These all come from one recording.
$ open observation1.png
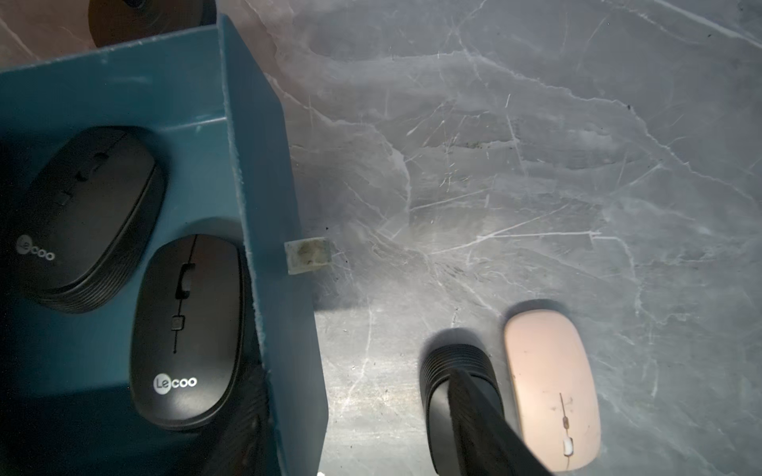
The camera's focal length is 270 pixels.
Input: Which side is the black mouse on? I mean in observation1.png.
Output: left
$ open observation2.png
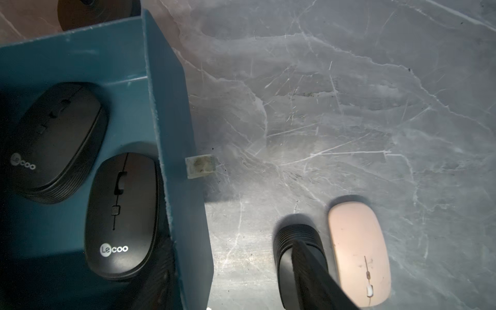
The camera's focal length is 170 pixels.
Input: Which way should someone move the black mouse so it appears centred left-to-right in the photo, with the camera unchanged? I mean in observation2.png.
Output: right
